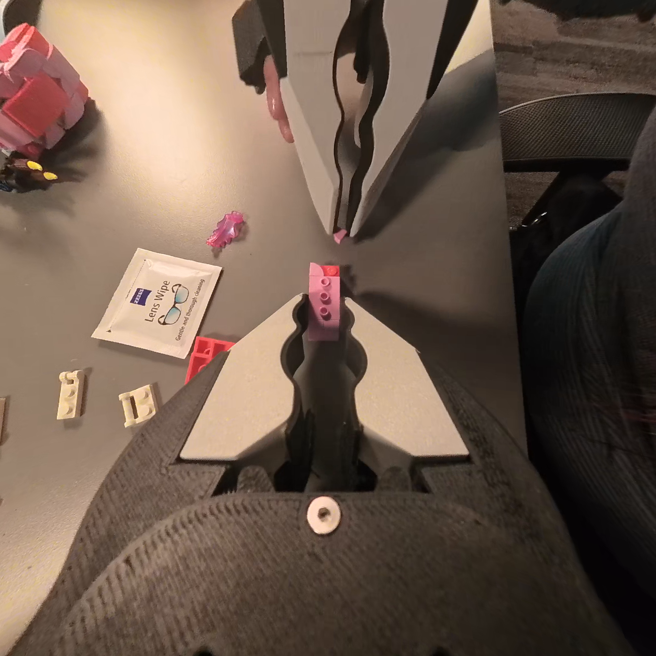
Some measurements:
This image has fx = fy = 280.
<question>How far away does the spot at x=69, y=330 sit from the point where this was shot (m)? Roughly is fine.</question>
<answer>The camera is 0.14 meters from the spot at x=69, y=330.</answer>
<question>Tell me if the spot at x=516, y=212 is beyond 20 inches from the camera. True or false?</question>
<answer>true</answer>
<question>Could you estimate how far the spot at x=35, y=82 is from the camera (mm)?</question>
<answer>Its depth is about 155 millimeters.</answer>
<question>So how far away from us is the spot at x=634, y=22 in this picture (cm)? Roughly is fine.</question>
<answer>About 129 centimeters.</answer>
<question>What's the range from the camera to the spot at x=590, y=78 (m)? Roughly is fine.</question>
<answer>It's roughly 1.18 meters from the lens.</answer>
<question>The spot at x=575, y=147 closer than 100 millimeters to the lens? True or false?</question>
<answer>false</answer>
